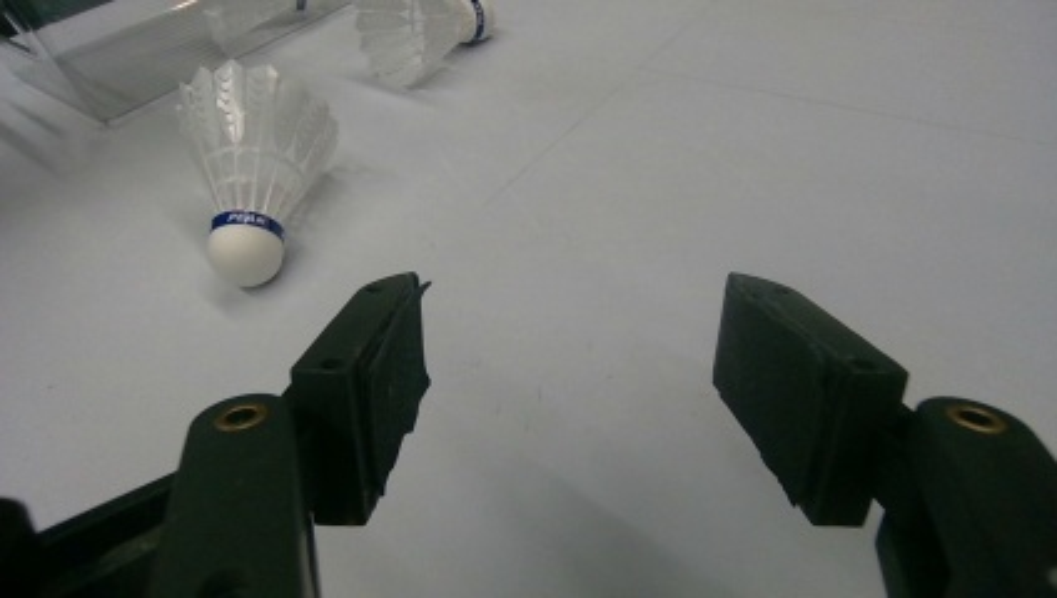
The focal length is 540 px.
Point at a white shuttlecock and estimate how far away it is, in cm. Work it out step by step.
Pixel: (258, 125)
Edge pixels: (208, 180), (331, 155)
Span in the image = √((331 − 208)² + (180 − 155)²) = 126 px
True span ≈ 4.7 cm
Depth = focal length × true span / span in the image = 540 × 4.7 / 126 = 20.1 cm
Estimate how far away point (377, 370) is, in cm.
7.7
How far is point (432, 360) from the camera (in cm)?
17.1
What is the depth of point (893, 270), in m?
0.17
